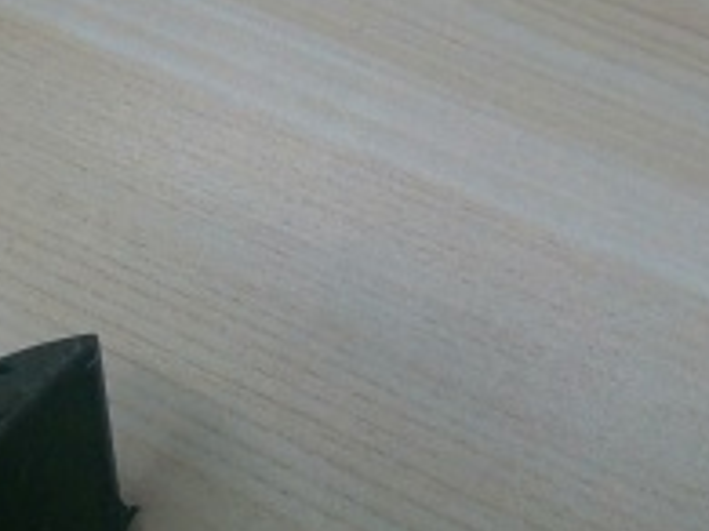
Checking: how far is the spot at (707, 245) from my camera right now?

Relative to the camera, the spot at (707, 245) sits at a depth of 11.1 centimeters.

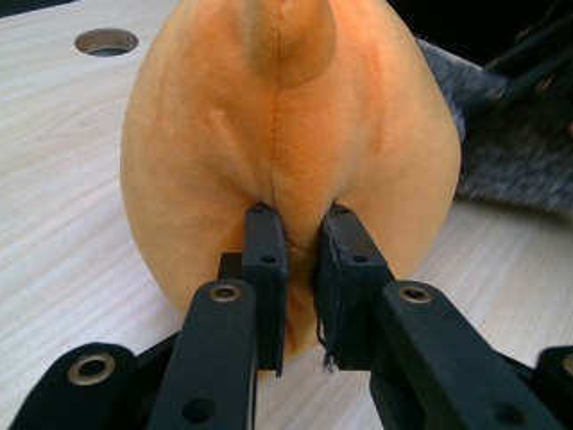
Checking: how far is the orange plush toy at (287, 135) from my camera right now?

Relative to the camera, the orange plush toy at (287, 135) sits at a depth of 8.8 centimeters.

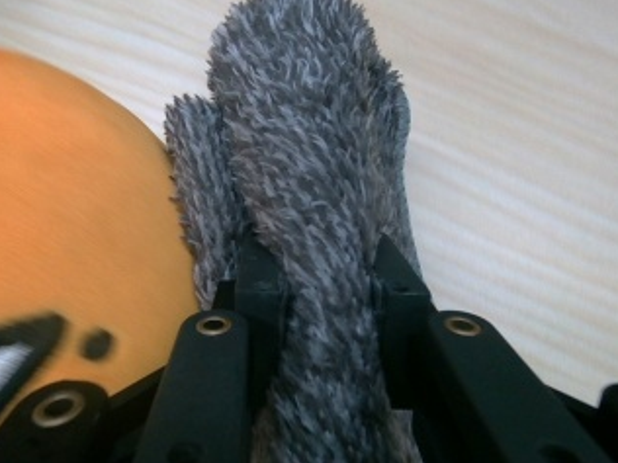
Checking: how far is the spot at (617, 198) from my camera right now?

Relative to the camera, the spot at (617, 198) sits at a depth of 20.9 centimeters.

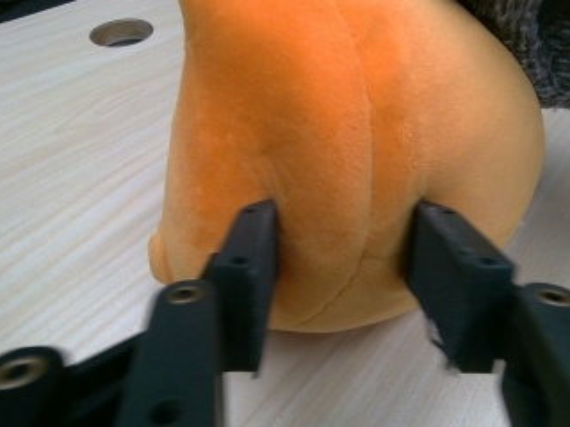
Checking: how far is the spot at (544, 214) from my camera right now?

Relative to the camera, the spot at (544, 214) sits at a depth of 19.3 centimeters.

